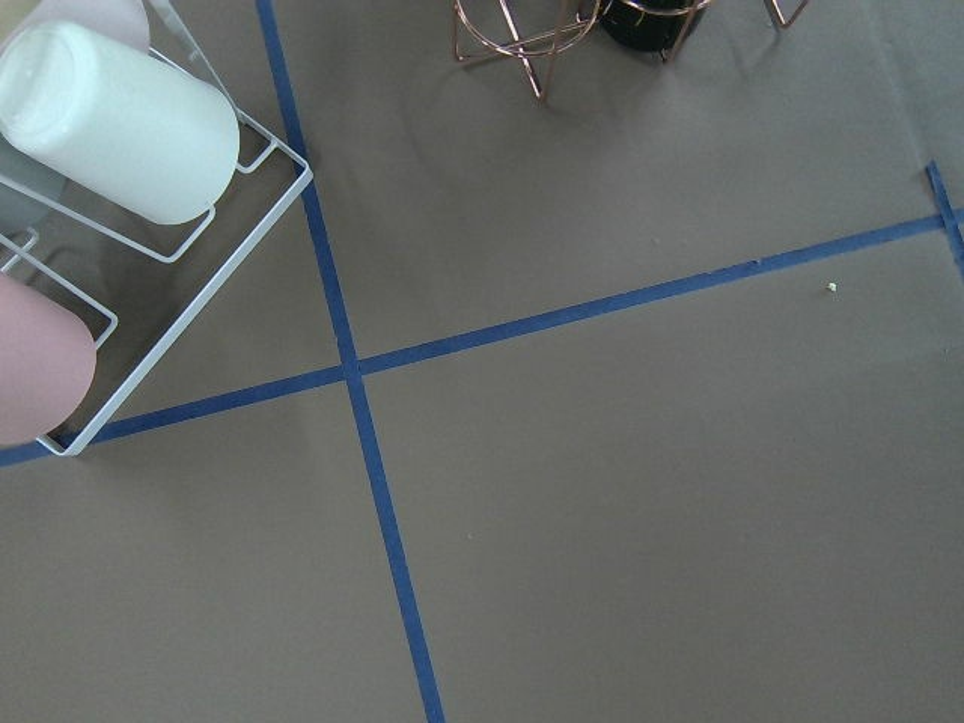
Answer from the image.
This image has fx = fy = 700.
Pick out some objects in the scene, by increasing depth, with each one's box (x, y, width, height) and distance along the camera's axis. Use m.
- white cup: [0, 21, 239, 203]; 0.309 m
- pink cup: [0, 273, 96, 171]; 0.334 m
- white wire rack: [0, 0, 312, 456]; 0.362 m
- black cup: [598, 0, 107, 53]; 0.447 m

